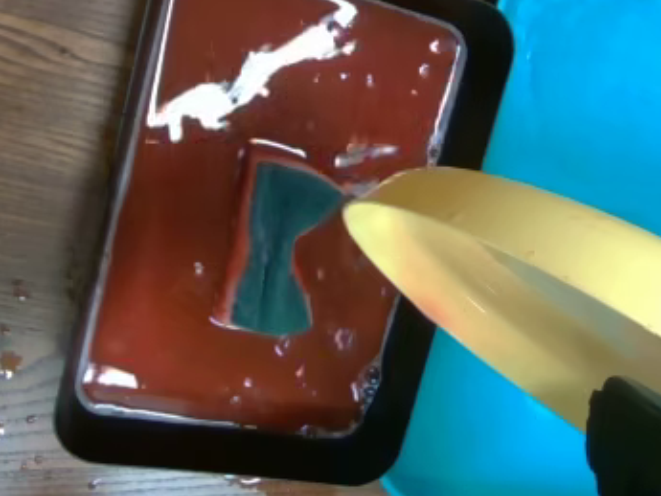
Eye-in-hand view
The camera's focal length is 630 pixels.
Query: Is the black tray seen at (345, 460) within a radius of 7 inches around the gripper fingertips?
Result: no
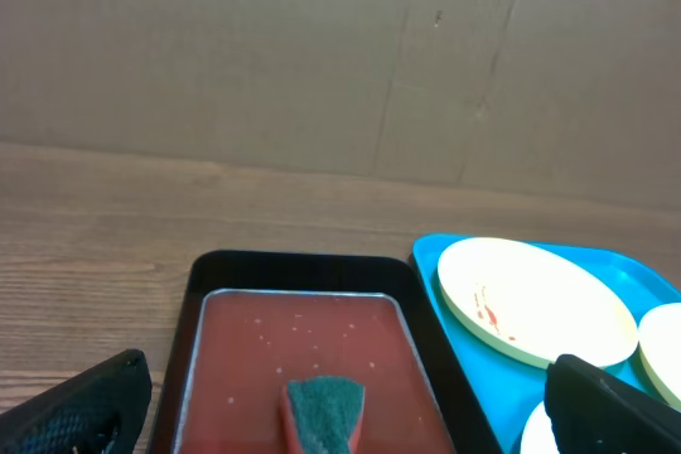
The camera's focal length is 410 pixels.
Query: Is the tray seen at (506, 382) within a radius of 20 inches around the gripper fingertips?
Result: yes
